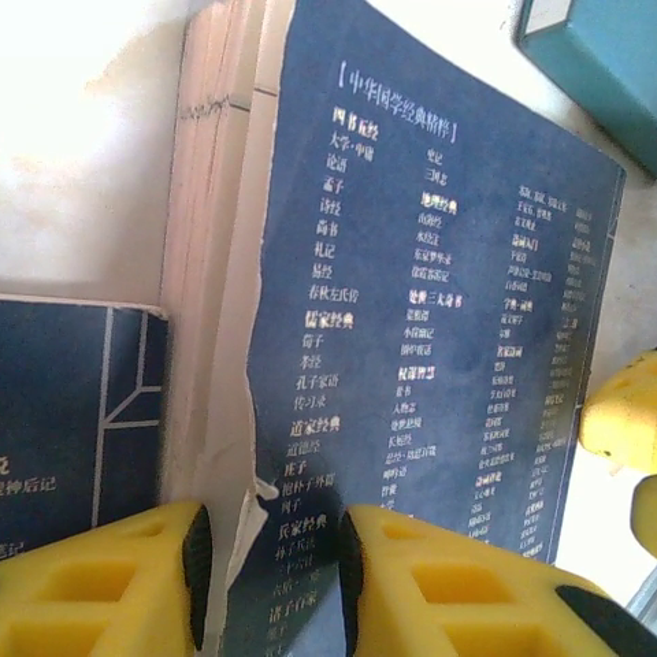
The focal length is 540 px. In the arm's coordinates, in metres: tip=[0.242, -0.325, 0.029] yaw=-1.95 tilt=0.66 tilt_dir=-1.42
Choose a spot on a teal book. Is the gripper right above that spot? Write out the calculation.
Teal book: at (627, 69)
Where the gripper would land: (273, 529)
Gap right in the image ≈ 0.107 m
Gap up in the image ≈ 0.094 m
Image right, in the arm's axes = (cos(yaw), sin(yaw)) = (cos(-1.95), sin(-1.95)) = (-0.370, -0.929)
Image up, in the arm's axes = (-sin(yaw), cos(yaw)) = (0.929, -0.370)
Move = gap right × image right + gap up × image up = 0.107 × (-0.370, -0.929) + 0.094 × (0.929, -0.370) = (0.048, -0.134) m
Target = tip + move = (0.242, -0.325) + (0.048, -0.134) = (0.290, -0.459) m
Distance to move = √(0.048² + (-0.134)²) = 0.142 m
Lined up (within 0.02 m)? 0.142 ≥ 0.02, so no
